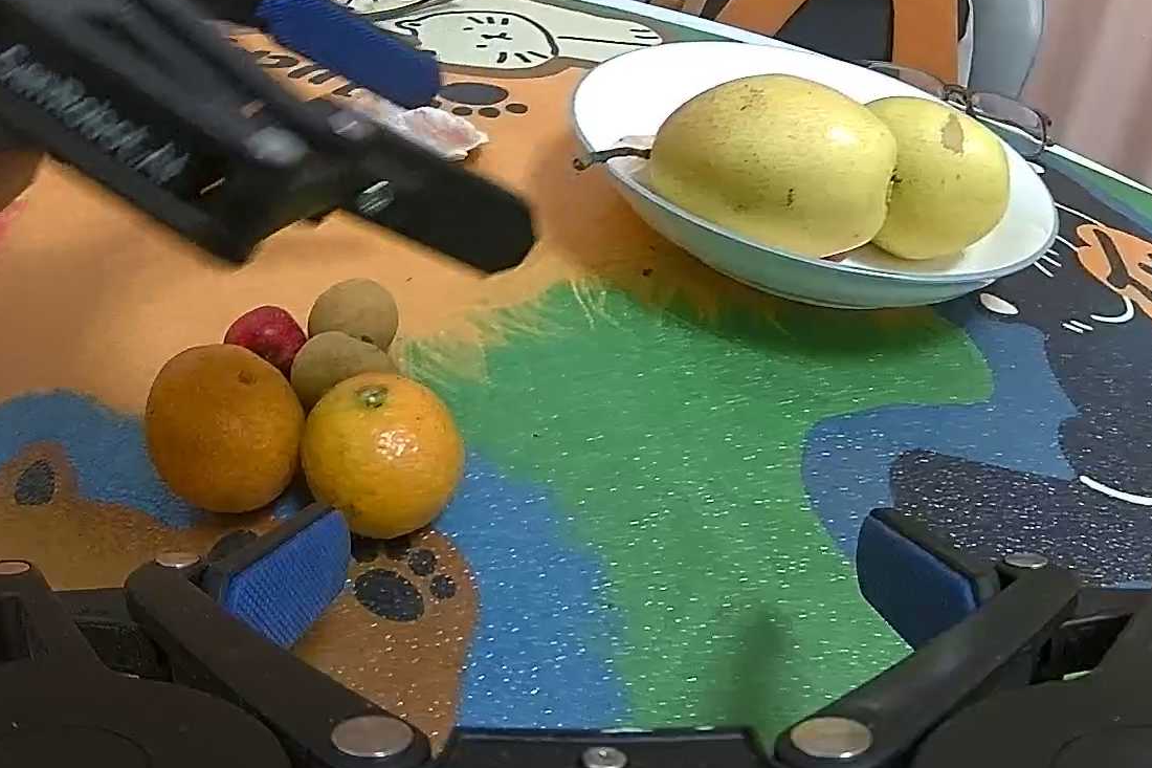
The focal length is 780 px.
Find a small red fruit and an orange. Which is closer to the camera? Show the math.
Small red fruit: at (264, 329), depth ~ 20.4 cm
Orange: at (380, 443), depth ~ 16.4 cm
Compare the depths: 16.4 < 20.4
Closer to the camera: orange
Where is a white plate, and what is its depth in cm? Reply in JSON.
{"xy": [630, 93], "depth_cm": 33.5}
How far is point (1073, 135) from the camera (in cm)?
130.6
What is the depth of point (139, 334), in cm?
22.6
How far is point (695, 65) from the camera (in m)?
0.363
